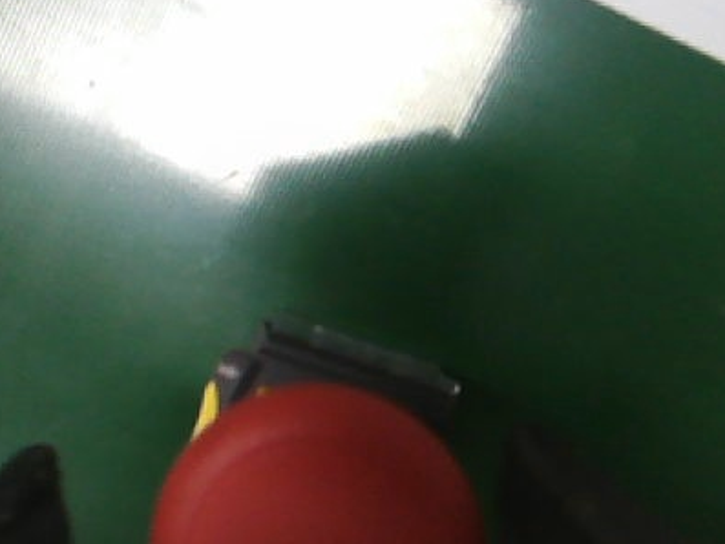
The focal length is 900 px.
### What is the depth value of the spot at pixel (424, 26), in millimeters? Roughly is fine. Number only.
168

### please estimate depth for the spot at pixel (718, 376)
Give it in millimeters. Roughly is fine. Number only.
173

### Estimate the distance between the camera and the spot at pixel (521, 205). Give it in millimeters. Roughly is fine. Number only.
170

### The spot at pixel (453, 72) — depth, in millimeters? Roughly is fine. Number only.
169

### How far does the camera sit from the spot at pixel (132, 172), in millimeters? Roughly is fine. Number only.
170

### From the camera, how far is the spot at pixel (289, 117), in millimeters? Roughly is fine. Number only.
169

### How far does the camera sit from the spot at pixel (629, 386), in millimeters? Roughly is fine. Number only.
173

